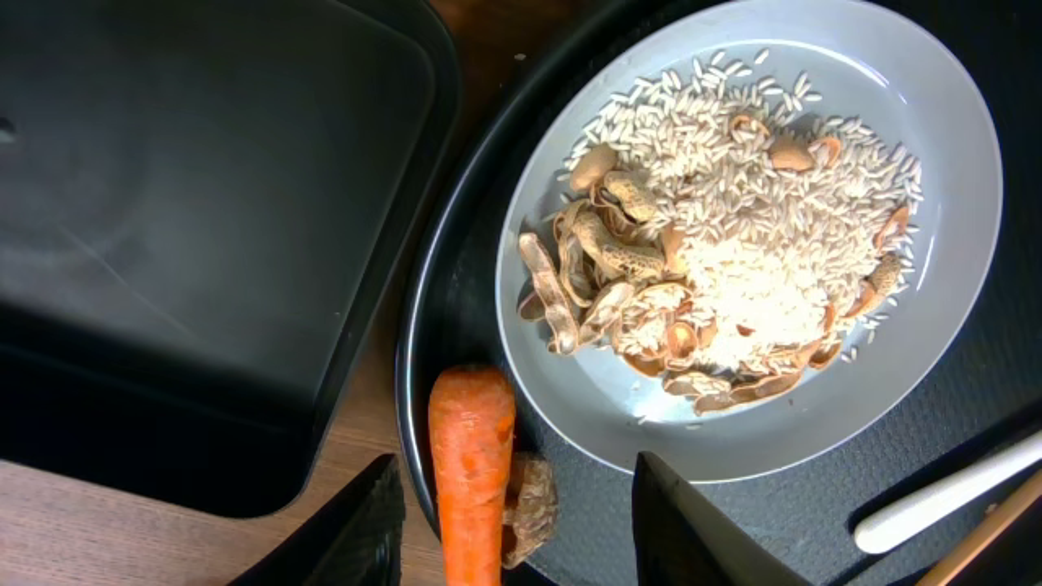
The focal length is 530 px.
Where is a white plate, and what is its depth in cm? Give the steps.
Location: (888, 75)
Opposite edges: (500, 240), (993, 240)
Size in the image = 993 − 500 = 493 px
Physical size ≈ 18.3 cm
Distance = focal length × physical size / size in the image = 530 × 18.3 / 493 = 19.7 cm
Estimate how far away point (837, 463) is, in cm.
25.5
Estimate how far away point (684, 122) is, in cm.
18.3
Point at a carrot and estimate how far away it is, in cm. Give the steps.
Location: (472, 396)
Opposite edges: (435, 476), (508, 476)
Size in the image = 508 − 435 = 73 px
Physical size ≈ 2.8 cm
Distance = focal length × physical size / size in the image = 530 × 2.8 / 73 = 20.3 cm
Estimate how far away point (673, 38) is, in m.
0.167
